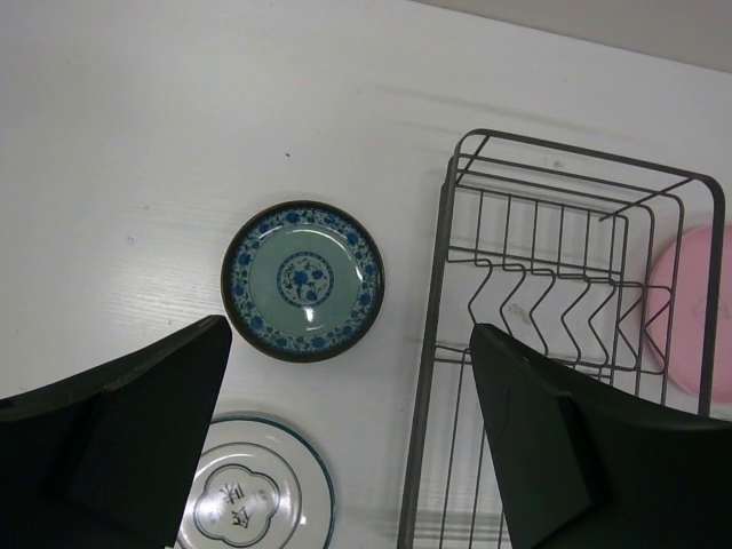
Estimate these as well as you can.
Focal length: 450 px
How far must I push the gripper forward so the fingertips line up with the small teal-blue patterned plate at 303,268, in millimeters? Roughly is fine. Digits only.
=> 198
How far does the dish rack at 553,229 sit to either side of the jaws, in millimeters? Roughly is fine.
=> 204 to the right
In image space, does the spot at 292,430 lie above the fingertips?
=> no
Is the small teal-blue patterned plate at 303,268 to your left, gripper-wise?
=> yes
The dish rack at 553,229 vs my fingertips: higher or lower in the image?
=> higher
